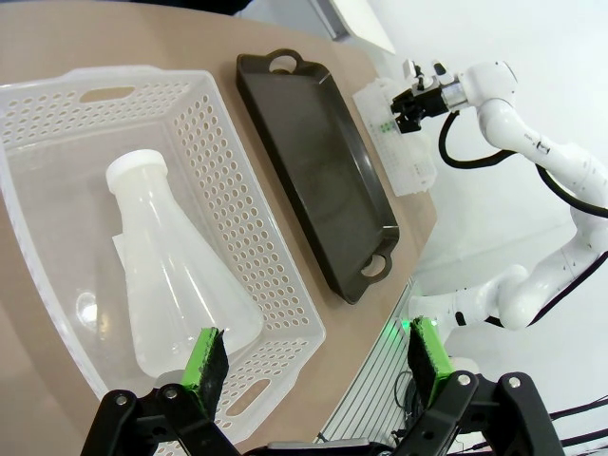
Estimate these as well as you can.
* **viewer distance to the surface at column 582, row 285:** 134.3 cm
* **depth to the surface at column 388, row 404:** 82.5 cm
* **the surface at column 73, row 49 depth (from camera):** 25.3 cm
